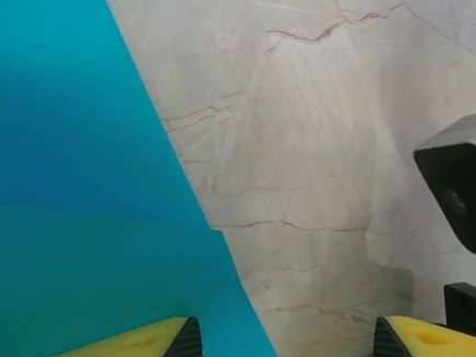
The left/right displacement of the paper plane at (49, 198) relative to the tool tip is 1.7 in to the left.
